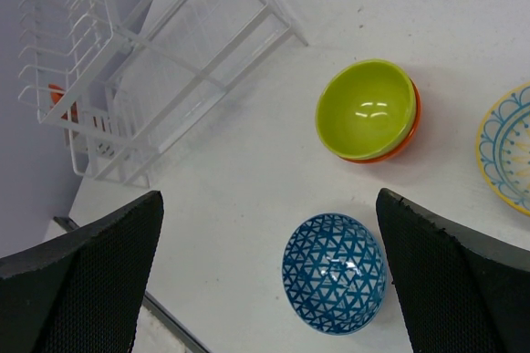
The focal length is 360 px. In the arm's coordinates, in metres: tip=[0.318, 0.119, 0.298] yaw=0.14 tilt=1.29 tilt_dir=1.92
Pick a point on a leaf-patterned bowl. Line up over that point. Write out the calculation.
Leaf-patterned bowl: at (518, 129)
Going straight down, the gripper lands at: (433, 238)
Gap right in the picture ≈ 0.093 m
Gap up in the picture ≈ 0.086 m
Picture right, in the arm's axes = (cos(yaw), sin(yaw)) = (cos(0.14), sin(0.14)) = (0.990, 0.140)
Picture up, in the arm's axes = (-sin(yaw), cos(yaw)) = (-0.140, 0.990)
Move = gap right · picture right + gap up · picture up = 0.093 · (0.990, 0.140) + 0.086 · (-0.140, 0.990) = (0.080, 0.098) m
Target = tip + move = (0.318, 0.119) + (0.080, 0.098) = (0.398, 0.217) m
Length of the move = √(0.080² + 0.098²) = 0.127 m
Lined up before the move (within 0.02 m)? 0.127 ≥ 0.02, so no
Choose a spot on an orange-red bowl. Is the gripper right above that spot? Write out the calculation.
Orange-red bowl: at (405, 142)
Going straight down, the gripper lands at: (433, 238)
Gap right in the picture ≈ -0.002 m
Gap up in the picture ≈ 0.087 m
Picture right, in the arm's axes = (cos(yaw), sin(yaw)) = (cos(0.14), sin(0.14)) = (0.990, 0.140)
Picture up, in the arm's axes = (-sin(yaw), cos(yaw)) = (-0.140, 0.990)
Move = gap right · picture right + gap up · picture up = -0.002 · (0.990, 0.140) + 0.087 · (-0.140, 0.990) = (-0.014, 0.086) m
Target = tip + move = (0.318, 0.119) + (-0.014, 0.086) = (0.304, 0.205) m
Length of the move = √((-0.014)² + 0.086²) = 0.087 m
Lined up (within 0.02 m)? 0.087 ≥ 0.02, so no
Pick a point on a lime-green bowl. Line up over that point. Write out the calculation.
Lime-green bowl: at (367, 107)
Going straight down, the gripper lands at: (433, 238)
Gap right in the picture ≈ -0.044 m
Gap up in the picture ≈ 0.146 m
Picture right, in the arm's axes = (cos(yaw), sin(yaw)) = (cos(0.14), sin(0.14)) = (0.990, 0.140)
Picture up, in the arm's axes = (-sin(yaw), cos(yaw)) = (-0.140, 0.990)
Move = gap right · picture right + gap up · picture up = -0.044 · (0.990, 0.140) + 0.146 · (-0.140, 0.990) = (-0.064, 0.138) m
Target = tip + move = (0.318, 0.119) + (-0.064, 0.138) = (0.254, 0.257) m
Length of the move = √((-0.064)² + 0.138²) = 0.152 m
Lined up before the move (within 0.02 m)? 0.152 ≥ 0.02, so no
